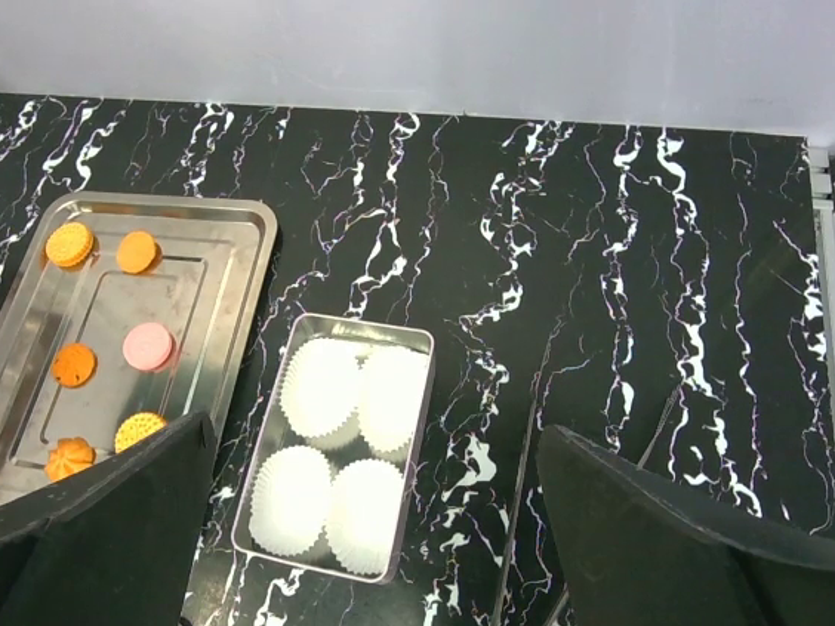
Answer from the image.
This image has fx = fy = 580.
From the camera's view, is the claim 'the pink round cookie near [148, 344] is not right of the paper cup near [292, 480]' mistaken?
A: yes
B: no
B
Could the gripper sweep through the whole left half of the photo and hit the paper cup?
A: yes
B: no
A
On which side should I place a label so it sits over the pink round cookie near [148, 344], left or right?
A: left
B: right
A
